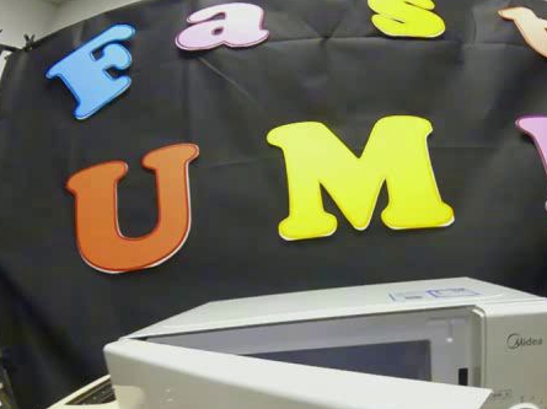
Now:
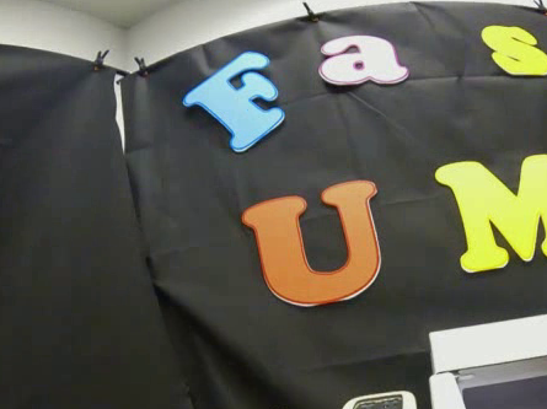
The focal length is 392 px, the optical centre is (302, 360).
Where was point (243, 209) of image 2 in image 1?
[70, 175]
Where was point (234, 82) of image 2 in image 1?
[95, 54]
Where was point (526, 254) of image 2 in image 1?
[360, 222]
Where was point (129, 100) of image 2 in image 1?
[8, 74]
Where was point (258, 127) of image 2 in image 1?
[104, 95]
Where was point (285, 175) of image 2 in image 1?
[118, 140]
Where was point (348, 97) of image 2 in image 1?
[197, 62]
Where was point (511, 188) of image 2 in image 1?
[355, 150]
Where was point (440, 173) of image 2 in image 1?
[273, 134]
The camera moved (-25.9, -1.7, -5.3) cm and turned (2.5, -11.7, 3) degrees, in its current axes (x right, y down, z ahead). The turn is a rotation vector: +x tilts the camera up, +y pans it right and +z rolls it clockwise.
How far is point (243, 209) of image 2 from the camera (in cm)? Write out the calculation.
Match in image 1: (70, 175)
Lens distortion: too large to triangulate
Estimated depth ≈ 84.0 cm
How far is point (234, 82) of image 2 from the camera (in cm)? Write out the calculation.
Match in image 1: (95, 54)
Lens distortion: too large to triangulate
Estimated depth ≈ 77.4 cm
